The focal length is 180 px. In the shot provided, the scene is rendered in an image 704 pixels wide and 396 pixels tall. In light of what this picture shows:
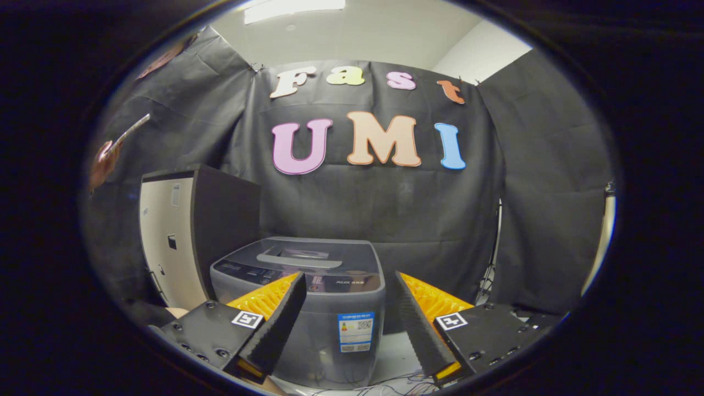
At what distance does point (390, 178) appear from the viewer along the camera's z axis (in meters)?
0.754

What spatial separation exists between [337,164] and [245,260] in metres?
0.565

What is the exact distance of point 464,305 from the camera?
78mm

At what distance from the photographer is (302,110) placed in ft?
2.500

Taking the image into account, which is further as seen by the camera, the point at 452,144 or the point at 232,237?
the point at 452,144

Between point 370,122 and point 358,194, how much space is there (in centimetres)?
38.7

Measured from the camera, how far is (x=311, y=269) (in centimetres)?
33.9

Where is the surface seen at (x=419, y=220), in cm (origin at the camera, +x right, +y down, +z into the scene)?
(28.0, 7.6, 76.0)

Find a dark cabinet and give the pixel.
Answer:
[198, 231]

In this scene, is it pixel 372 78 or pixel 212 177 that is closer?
pixel 212 177

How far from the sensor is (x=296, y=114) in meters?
0.762

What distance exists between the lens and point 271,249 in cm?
44.9

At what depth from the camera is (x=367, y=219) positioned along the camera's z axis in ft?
2.464

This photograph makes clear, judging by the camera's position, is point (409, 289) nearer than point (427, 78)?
Yes

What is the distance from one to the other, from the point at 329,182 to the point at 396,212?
0.320m

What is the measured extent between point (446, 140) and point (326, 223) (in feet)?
2.449

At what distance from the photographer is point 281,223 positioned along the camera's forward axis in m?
0.772

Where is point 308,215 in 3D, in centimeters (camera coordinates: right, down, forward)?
(-20.6, 5.0, 75.9)

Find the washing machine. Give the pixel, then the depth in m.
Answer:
(308, 307), 0.246 m
